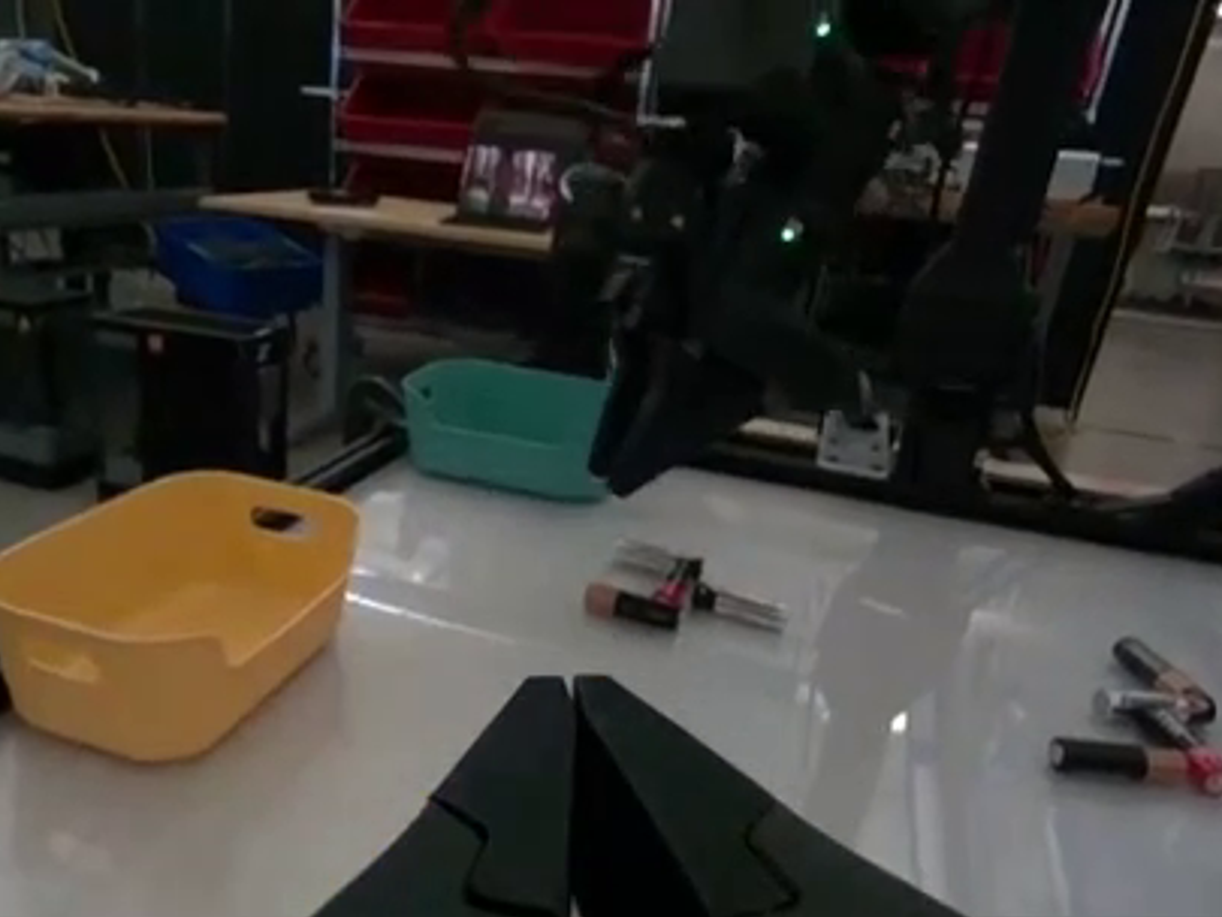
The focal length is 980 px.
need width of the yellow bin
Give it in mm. 159
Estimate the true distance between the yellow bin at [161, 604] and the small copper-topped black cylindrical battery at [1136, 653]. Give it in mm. 472
